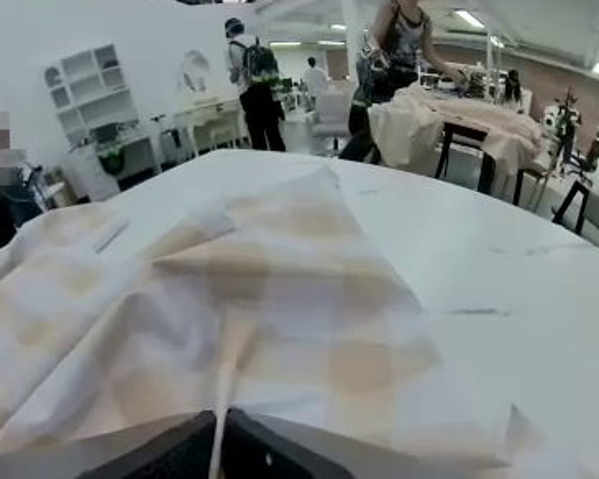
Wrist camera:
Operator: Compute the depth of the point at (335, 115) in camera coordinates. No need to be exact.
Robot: Depth: 2.8 metres.
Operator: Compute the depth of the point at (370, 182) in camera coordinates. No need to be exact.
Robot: Depth: 0.3 metres.
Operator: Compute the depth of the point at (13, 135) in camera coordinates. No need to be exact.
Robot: Depth: 1.6 metres.
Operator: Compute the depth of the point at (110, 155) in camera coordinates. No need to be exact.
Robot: Depth: 2.3 metres.
